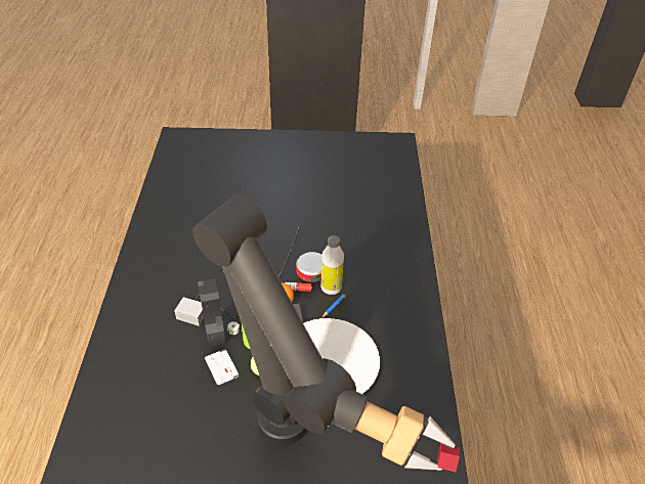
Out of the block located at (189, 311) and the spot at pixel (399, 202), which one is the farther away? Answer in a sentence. Looking at the block located at (189, 311) and the spot at pixel (399, 202), the one further back is the spot at pixel (399, 202).
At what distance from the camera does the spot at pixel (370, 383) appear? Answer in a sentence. In this image, the depth of the spot at pixel (370, 383) is roughly 141 cm.
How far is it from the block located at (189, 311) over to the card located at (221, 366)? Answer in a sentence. The Euclidean distance from the block located at (189, 311) to the card located at (221, 366) measures 17 cm.
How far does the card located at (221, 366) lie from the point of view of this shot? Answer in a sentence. The camera is separated from the card located at (221, 366) by 145 cm.
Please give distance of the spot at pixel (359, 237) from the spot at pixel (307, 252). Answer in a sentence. The distance from the spot at pixel (359, 237) to the spot at pixel (307, 252) is 16 cm.
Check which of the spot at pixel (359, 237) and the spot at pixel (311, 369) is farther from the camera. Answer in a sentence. Depth comparison of the spot at pixel (359, 237) and the spot at pixel (311, 369): the farther is the spot at pixel (359, 237).
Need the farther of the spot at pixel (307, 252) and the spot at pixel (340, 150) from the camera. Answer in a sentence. Measured from the camera, the farther of the spot at pixel (307, 252) and the spot at pixel (340, 150) is the spot at pixel (340, 150).
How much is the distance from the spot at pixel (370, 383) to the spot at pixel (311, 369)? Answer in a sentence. The distance separating the spot at pixel (370, 383) and the spot at pixel (311, 369) is roughly 44 cm.
